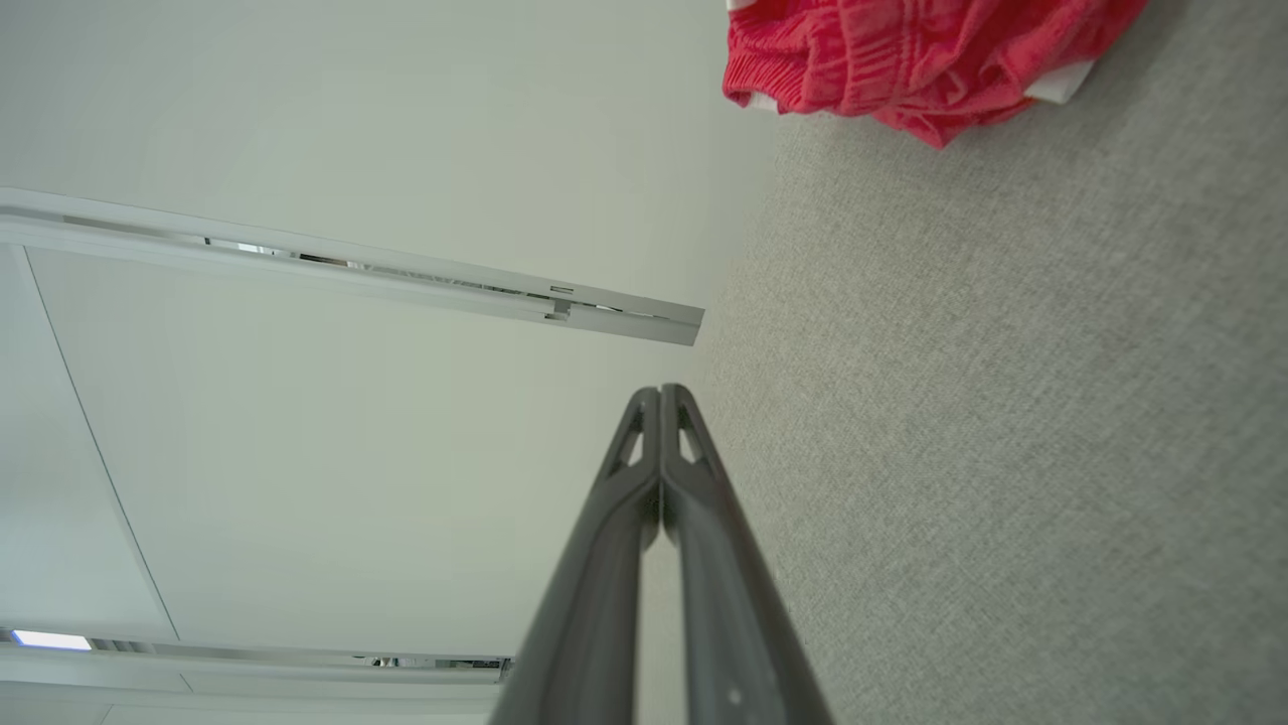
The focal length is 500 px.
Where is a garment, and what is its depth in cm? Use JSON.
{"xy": [906, 60], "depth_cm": 12.6}
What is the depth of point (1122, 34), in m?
0.126
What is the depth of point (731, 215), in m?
0.735
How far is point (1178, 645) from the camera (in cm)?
10.2
